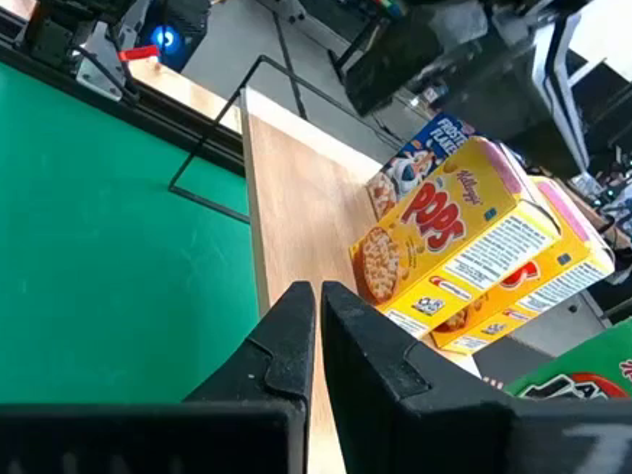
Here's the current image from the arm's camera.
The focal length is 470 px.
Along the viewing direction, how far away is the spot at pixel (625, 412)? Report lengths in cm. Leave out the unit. 3.7
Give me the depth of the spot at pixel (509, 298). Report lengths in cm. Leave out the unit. 32.2
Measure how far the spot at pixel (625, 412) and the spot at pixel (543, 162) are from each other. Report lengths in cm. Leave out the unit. 23.4
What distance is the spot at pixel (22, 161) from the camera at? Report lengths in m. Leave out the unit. 0.393
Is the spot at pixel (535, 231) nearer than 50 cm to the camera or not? Yes
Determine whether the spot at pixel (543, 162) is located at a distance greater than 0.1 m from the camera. Yes
